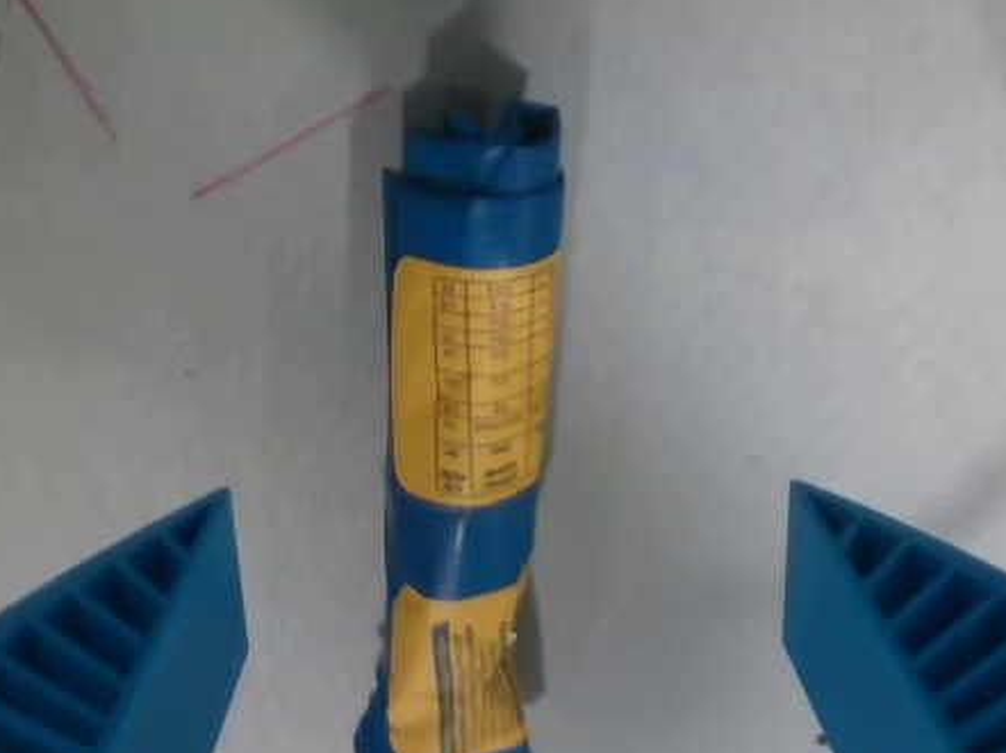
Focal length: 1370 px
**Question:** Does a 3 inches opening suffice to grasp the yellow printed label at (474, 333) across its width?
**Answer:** Yes

